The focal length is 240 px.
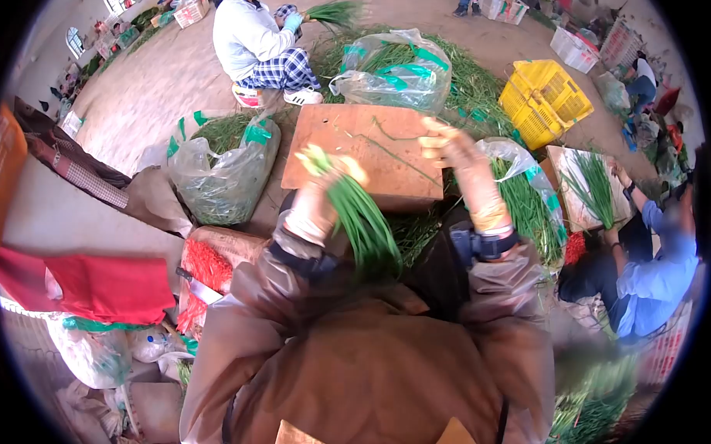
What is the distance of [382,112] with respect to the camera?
810mm

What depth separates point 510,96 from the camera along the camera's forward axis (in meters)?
1.060

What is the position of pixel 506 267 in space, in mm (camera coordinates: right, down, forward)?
(210, 67, 277)

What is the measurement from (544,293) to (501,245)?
99.5 centimetres

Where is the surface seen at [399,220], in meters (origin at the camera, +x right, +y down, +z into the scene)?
(0.167, -0.004, 0.898)

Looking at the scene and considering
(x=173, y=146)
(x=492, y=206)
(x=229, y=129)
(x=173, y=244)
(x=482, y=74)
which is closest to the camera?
(x=492, y=206)

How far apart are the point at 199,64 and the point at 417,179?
198.3 centimetres

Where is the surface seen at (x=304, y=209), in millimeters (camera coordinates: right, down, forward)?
(-73, -17, 337)

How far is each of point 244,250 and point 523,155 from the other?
42.06 inches

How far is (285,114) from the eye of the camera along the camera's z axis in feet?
3.847

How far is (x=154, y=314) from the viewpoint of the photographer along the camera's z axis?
615 millimetres

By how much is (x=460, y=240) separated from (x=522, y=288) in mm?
126

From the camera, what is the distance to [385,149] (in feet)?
2.512

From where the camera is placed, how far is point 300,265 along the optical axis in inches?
13.87

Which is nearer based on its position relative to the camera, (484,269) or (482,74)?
(484,269)

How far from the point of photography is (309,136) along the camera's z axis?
30.65 inches

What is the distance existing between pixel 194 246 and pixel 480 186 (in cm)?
94.0

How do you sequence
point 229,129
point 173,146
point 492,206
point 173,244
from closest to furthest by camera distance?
point 492,206 → point 173,146 → point 173,244 → point 229,129

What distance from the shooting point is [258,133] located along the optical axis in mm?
862

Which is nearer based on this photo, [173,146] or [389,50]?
[173,146]

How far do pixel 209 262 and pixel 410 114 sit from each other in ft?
3.031

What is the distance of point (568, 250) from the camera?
69.5cm

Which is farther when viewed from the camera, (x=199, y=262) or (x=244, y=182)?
(x=244, y=182)
